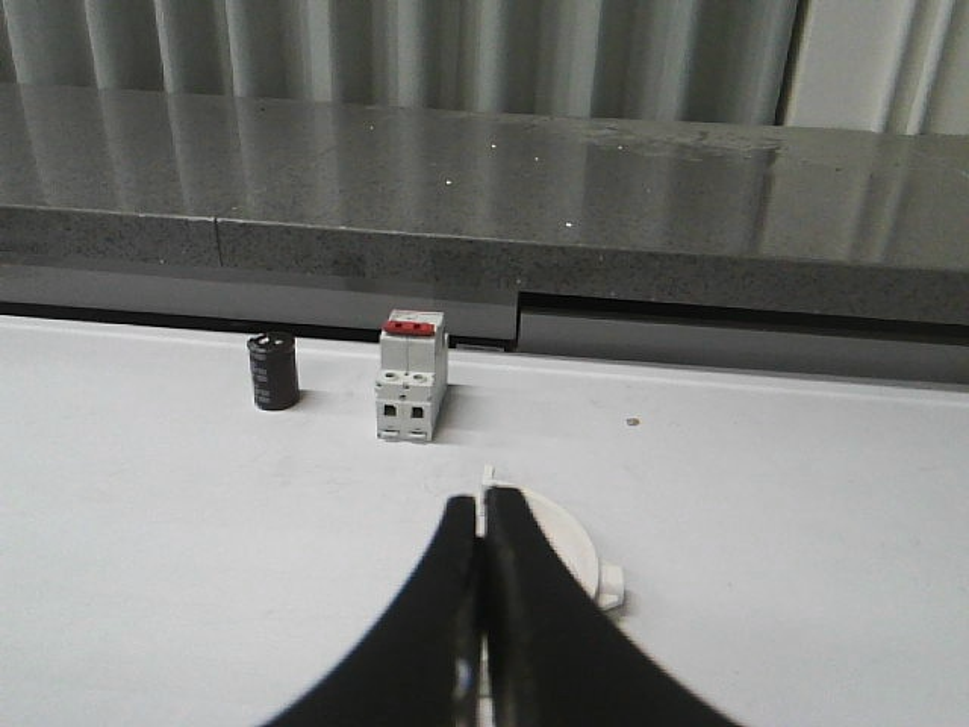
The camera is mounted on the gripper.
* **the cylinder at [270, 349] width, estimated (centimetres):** 2.8
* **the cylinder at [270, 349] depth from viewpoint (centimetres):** 49.2
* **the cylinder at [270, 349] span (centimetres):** 5.3
